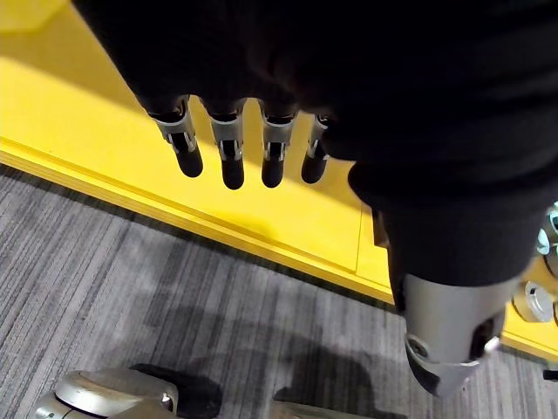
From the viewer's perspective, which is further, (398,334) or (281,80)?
(398,334)

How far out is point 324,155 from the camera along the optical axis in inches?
6.70

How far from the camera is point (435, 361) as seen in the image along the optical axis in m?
0.108

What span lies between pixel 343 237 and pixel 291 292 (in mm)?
222

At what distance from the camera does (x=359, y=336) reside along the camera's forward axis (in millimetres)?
631

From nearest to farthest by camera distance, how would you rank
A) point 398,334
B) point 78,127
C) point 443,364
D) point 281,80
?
point 281,80 → point 443,364 → point 78,127 → point 398,334

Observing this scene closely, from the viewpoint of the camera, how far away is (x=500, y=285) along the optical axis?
7.8cm

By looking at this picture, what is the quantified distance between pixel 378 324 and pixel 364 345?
0.224 feet

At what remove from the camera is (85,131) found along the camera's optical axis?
0.359 meters

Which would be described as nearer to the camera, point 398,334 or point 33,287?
point 33,287

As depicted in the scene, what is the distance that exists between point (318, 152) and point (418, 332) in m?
0.100

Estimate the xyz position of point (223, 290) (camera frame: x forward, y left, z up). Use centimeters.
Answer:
(55.6, 13.0, -15.1)

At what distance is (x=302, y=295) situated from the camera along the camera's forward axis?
0.614m

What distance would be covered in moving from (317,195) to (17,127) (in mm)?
424

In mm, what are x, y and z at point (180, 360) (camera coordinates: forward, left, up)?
(490, 192, -260)

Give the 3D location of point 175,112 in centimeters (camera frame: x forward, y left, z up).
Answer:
(11.7, 4.9, 4.7)

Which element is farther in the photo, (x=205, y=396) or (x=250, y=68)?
(x=205, y=396)

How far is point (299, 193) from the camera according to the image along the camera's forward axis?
1.488 ft

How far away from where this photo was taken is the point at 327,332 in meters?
0.605

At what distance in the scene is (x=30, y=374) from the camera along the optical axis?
41.3 cm

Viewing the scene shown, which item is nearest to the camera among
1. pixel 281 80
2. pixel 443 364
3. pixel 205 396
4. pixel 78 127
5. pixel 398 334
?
pixel 281 80

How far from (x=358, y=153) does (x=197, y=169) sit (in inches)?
4.96

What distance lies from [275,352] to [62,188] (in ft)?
1.745
